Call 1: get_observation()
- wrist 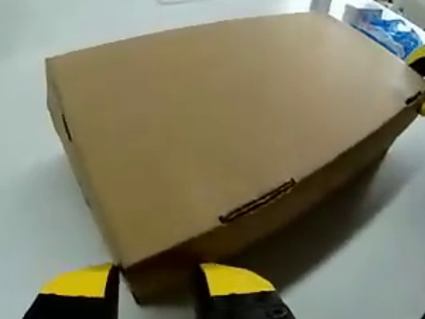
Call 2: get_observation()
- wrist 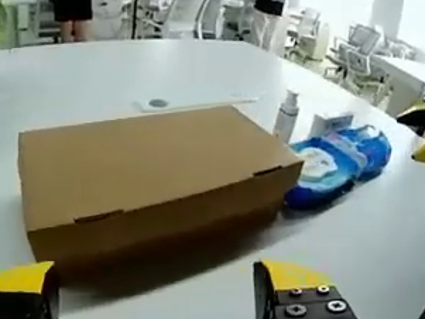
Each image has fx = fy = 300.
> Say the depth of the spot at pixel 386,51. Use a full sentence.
In this image, the depth of the spot at pixel 386,51 is roughly 149.2 inches.
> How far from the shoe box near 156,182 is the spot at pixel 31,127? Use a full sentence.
Measured in 3D, the distance from the spot at pixel 31,127 to the shoe box near 156,182 is 13.3 inches.
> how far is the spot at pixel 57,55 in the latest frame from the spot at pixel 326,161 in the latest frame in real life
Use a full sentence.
In the real scene, the spot at pixel 326,161 in the latest frame and the spot at pixel 57,55 in the latest frame are separated by 32.7 inches, point to point.
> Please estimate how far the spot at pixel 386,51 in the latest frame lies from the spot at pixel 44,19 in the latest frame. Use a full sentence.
Measured in 3D, the distance from the spot at pixel 386,51 in the latest frame to the spot at pixel 44,19 in the latest frame is 181.0 inches.
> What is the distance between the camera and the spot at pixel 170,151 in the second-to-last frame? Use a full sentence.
The range from the camera to the spot at pixel 170,151 in the second-to-last frame is 5.1 inches.
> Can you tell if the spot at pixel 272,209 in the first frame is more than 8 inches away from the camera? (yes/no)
No
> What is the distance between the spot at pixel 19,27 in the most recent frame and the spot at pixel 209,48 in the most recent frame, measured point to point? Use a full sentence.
Between the spot at pixel 19,27 in the most recent frame and the spot at pixel 209,48 in the most recent frame, the distance is 106.5 inches.
